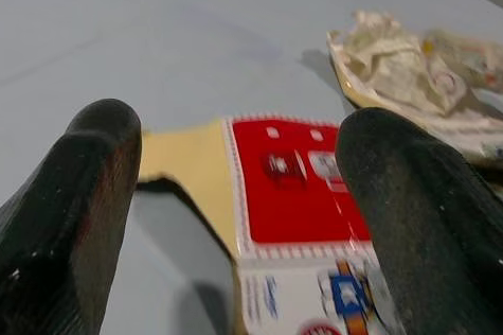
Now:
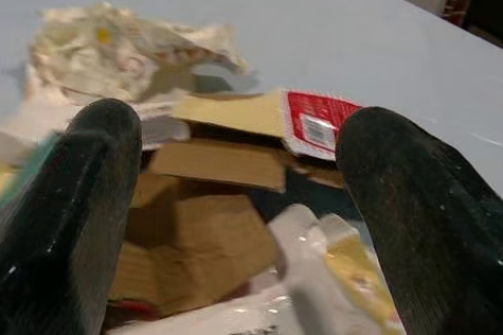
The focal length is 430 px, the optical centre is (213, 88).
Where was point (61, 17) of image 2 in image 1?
[367, 21]
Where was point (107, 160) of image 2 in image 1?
on the gripper
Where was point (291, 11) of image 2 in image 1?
hidden
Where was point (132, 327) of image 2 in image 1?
out of view
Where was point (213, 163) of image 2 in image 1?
out of view
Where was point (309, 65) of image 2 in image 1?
out of view
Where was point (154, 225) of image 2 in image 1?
out of view
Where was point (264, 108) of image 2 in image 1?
out of view
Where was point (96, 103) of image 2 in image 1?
on the gripper
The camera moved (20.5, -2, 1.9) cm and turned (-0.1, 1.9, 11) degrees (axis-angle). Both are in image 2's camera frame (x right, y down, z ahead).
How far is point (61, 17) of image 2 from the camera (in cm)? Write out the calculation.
Same point in image 1: (367, 21)
Lens distortion: small
With the camera's turn undone = (367, 21) rotated by (0.1, -1.9, -11) degrees = (336, -6)
Parallax in x = 336 - 61 = 275 px
Pixels from centre = 336 - 213 = 123 px
Depth = (focal length * move right - pixels from centre * move ahead) / parallax = (430 * 20.5 - 123 * 1.9) / 275 = (8815 - 233.7) / 275 = 8581.3 / 275 = 31.2 cm
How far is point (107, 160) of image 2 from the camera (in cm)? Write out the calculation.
Same point in image 1: it moves with the camera, so can't triangulate
Depth ≈ 7.4 cm
